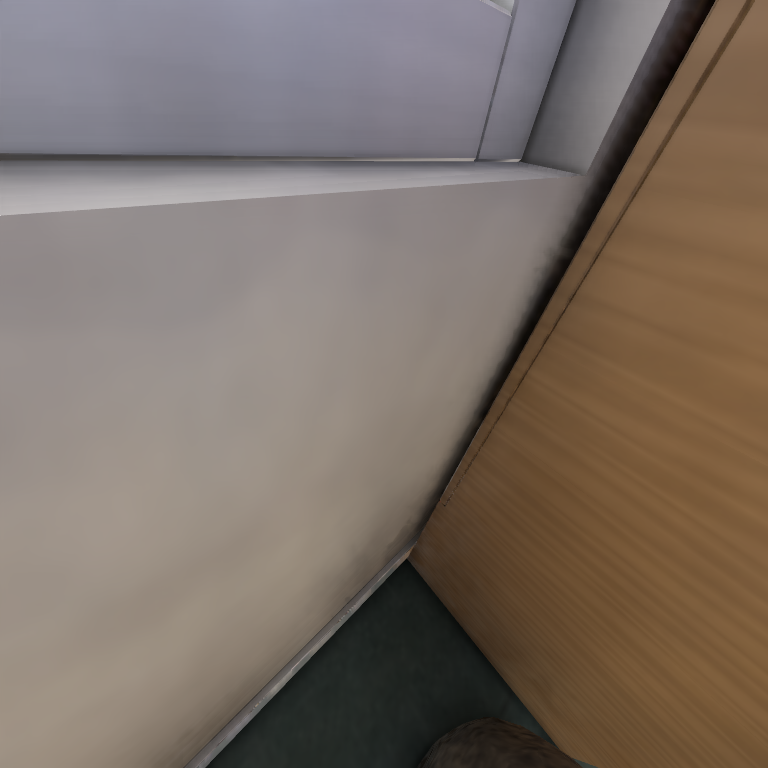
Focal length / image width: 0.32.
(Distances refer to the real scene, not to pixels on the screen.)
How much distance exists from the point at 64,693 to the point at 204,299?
17.8cm

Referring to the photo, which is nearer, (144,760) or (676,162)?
(676,162)

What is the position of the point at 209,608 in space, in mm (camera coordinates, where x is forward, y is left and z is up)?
(159, 98, -126)

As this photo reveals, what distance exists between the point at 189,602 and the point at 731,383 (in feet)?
1.013

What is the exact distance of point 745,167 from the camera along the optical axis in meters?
0.126

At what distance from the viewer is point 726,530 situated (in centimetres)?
18.6

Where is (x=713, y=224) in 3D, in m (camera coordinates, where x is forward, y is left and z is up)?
(0.139, -0.162, 0.078)

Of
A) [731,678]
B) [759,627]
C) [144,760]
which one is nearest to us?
[759,627]

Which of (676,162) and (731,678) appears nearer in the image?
(676,162)

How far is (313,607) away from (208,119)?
44.1 cm

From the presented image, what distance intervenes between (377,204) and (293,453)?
0.101 m

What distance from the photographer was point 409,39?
0.099 metres

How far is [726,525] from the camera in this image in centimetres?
18.5

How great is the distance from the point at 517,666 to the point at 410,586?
0.760ft

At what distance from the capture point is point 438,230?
10.5 cm

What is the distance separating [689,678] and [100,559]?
44.3 centimetres

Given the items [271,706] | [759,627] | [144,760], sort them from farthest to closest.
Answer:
[271,706] → [144,760] → [759,627]

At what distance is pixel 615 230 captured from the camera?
0.546 feet

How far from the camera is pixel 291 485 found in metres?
0.141

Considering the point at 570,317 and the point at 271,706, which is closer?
the point at 570,317

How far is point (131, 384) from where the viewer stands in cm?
6.5

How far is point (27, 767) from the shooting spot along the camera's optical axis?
129 mm

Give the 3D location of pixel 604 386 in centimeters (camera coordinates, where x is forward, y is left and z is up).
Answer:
(20.5, -15.9, -0.2)
